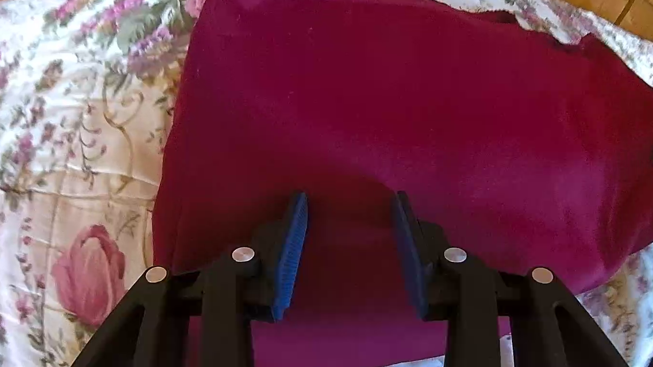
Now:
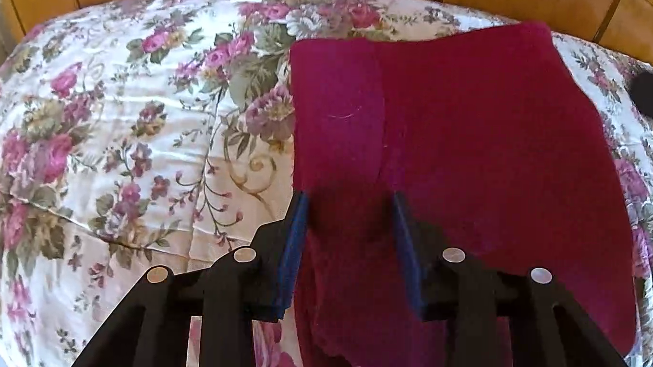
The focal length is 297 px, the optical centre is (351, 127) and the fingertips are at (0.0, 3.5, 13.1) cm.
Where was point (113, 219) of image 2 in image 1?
[10, 169]
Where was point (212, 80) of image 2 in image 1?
[105, 32]
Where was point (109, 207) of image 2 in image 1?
[8, 158]
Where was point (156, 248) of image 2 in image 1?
[36, 188]
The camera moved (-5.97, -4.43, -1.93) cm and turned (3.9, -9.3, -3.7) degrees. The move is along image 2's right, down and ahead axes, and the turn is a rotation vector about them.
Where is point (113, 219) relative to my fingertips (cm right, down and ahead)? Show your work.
In image 1: (10, 169)
Lens distortion: too large to triangulate
Estimated depth ≈ 15.8 cm
Right of the camera ≈ -17.5 cm
Down from the camera ≈ 6.8 cm
Offset = (right, down, depth) - fingertips = (-17.5, 6.8, 15.8) - (0.0, 3.5, 13.1) = (-17.5, 3.3, 2.7) cm
Between the fingers? no
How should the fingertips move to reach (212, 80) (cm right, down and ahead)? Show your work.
In image 1: (105, 32)
Lens distortion: too large to triangulate
Estimated depth ≈ 25.7 cm
Right of the camera ≈ -13.1 cm
Down from the camera ≈ -4.5 cm
Offset = (right, down, depth) - fingertips = (-13.1, -4.5, 25.7) - (0.0, 3.5, 13.1) = (-13.1, -8.0, 12.6) cm
Between the fingers? no
